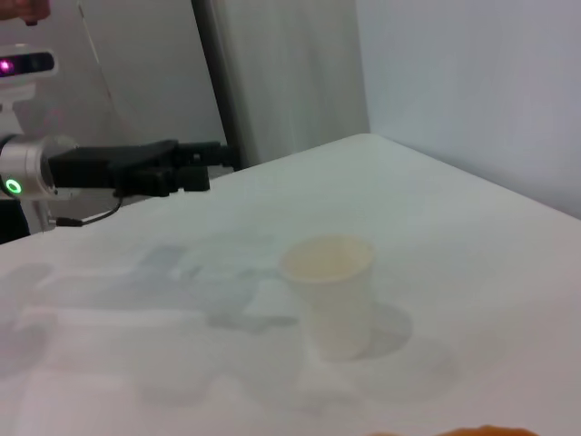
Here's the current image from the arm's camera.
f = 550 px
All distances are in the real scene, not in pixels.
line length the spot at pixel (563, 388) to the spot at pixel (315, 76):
121.8 centimetres
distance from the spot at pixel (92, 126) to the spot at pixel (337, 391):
187.8 centimetres
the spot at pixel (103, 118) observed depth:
205.3 centimetres
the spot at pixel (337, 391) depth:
40.6 centimetres
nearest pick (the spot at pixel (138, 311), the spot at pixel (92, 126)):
the spot at pixel (138, 311)
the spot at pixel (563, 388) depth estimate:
37.9 centimetres
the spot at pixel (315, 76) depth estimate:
148.2 centimetres
